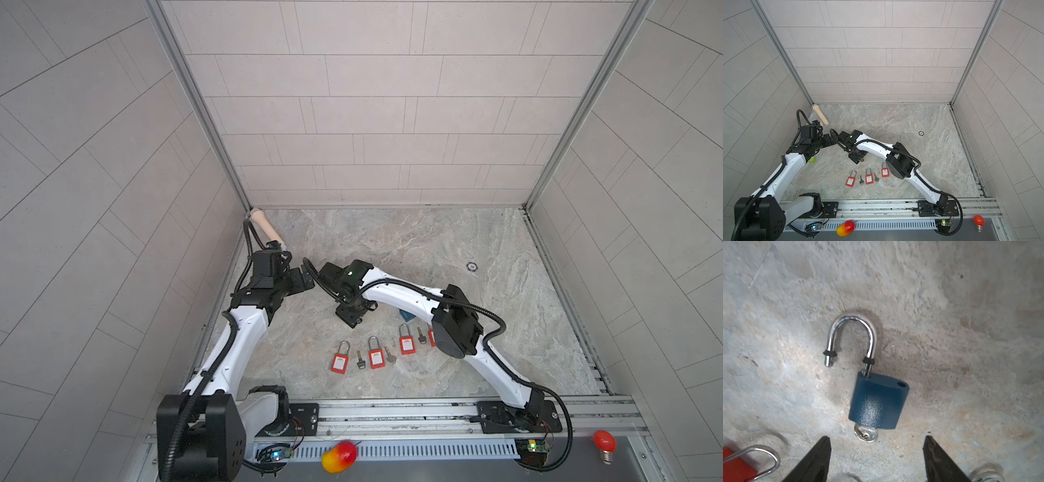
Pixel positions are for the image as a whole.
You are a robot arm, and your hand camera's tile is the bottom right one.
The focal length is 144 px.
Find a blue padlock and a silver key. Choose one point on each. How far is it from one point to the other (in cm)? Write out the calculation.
Blue padlock: pixel (876, 403), depth: about 9.8 cm
Silver key: pixel (865, 434), depth: about 12.6 cm
Difference across the image: about 3.4 cm
Depth difference = 12.6 - 9.8 = 2.8 cm
Distance = sqrt(difference across the image^2 + depth difference^2) = sqrt(3.4^2 + 2.8^2) = 4.4 cm
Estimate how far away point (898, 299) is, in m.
0.091
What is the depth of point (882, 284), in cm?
8.7
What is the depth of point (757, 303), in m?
0.086
